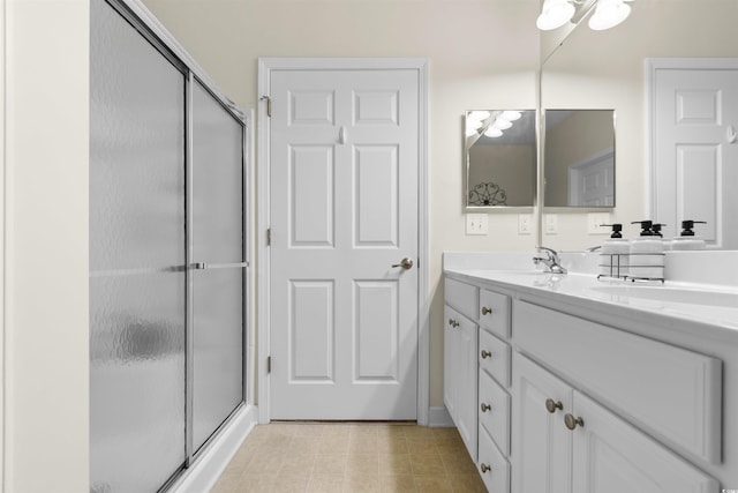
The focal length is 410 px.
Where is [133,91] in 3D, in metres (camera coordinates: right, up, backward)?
(-0.64, 0.42, -1.12)

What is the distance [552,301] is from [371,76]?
1.74 meters

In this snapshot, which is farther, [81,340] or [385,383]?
[385,383]

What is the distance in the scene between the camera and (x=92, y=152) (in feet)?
3.06

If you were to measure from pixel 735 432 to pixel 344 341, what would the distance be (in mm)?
1880

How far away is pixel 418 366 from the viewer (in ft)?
7.29

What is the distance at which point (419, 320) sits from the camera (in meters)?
2.22

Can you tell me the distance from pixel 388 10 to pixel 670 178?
5.36ft

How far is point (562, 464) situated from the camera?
850mm

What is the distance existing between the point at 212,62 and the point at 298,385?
1800 millimetres

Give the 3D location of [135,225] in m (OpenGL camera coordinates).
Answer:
(-0.64, 0.06, -1.12)

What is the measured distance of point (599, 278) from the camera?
60.6 inches

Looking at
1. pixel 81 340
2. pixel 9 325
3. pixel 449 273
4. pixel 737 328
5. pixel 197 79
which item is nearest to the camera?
pixel 737 328

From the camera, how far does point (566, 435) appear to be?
2.73 feet

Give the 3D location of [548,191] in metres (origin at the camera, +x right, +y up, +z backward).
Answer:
(0.93, 0.29, -2.13)

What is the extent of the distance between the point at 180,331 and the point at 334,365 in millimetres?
987

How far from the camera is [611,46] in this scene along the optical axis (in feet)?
5.25

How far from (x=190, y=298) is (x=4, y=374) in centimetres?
101

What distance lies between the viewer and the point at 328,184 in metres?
2.23

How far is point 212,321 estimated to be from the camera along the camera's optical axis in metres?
1.74

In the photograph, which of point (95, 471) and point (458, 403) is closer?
point (95, 471)

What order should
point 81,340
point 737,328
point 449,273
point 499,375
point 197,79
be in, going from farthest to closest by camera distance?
point 449,273 → point 197,79 → point 499,375 → point 81,340 → point 737,328
